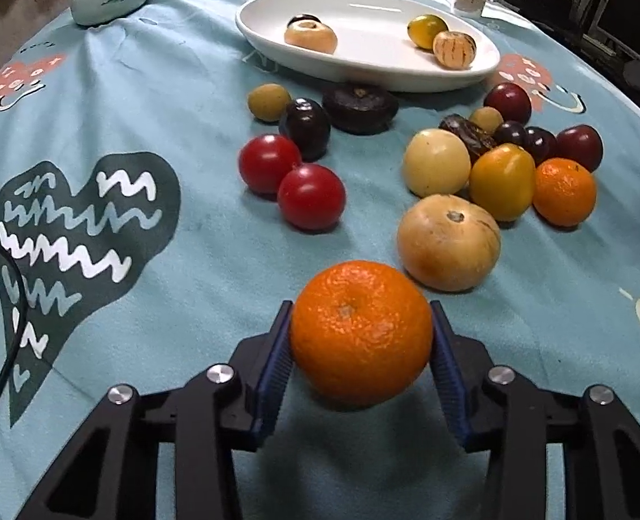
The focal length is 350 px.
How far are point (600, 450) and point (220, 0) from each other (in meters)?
0.559

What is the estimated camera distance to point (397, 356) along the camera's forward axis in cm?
9.2

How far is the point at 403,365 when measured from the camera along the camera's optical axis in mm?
93

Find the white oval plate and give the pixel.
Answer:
(359, 59)

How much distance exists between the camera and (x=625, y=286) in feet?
0.492

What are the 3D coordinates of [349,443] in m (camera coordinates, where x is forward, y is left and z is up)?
(0.112, -0.009, -0.066)

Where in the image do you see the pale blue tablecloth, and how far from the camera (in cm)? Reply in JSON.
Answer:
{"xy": [178, 279], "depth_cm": 14.5}

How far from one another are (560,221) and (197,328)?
0.200 meters

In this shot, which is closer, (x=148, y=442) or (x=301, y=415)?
(x=148, y=442)

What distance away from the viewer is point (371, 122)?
0.205m

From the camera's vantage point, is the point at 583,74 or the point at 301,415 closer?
the point at 301,415

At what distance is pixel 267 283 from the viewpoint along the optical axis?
5.85 inches

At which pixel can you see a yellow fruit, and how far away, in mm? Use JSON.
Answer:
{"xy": [501, 181], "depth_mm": 154}

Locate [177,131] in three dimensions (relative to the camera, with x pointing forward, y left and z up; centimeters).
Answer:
(20.3, 9.5, 8.0)

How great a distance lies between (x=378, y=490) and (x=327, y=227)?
118 millimetres

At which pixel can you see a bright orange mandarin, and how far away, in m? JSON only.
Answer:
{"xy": [360, 333], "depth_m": 0.094}

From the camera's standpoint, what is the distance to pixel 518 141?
187 mm

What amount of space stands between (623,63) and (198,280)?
136.6 centimetres

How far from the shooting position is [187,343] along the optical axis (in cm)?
12.9

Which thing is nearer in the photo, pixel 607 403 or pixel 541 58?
pixel 607 403

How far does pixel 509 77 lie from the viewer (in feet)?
0.956
